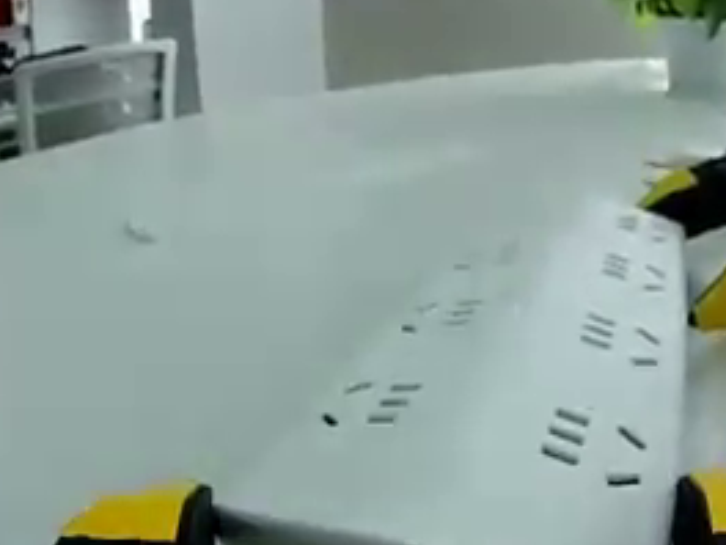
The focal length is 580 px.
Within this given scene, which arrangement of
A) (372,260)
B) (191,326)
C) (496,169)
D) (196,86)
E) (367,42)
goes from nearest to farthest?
(191,326) < (372,260) < (496,169) < (196,86) < (367,42)

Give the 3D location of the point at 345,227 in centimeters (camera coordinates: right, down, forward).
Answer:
(-1.0, -2.6, 33.7)

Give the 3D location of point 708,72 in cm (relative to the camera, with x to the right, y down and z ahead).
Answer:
(54.7, -31.3, 77.1)

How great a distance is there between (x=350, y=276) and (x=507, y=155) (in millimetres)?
254

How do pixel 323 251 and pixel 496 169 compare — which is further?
pixel 496 169

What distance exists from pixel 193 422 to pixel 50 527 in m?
0.059

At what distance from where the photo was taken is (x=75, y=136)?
132.5 cm

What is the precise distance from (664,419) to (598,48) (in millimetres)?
2592

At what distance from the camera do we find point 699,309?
0.171 meters

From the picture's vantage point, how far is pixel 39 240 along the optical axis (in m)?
0.365

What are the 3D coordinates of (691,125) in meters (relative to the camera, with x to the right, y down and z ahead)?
(0.363, -0.160, 0.558)

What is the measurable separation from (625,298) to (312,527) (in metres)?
0.116

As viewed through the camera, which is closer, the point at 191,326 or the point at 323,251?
the point at 191,326

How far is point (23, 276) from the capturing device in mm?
305

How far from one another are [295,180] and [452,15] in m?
2.804

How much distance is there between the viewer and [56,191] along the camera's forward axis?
505mm

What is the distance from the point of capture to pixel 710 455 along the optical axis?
0.440ft

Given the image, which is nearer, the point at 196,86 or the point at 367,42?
the point at 196,86

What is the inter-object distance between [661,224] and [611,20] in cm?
244.5

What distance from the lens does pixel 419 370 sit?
5.46 inches

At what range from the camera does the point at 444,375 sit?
134mm

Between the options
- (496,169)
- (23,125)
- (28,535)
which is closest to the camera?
(28,535)

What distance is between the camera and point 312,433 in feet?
0.402
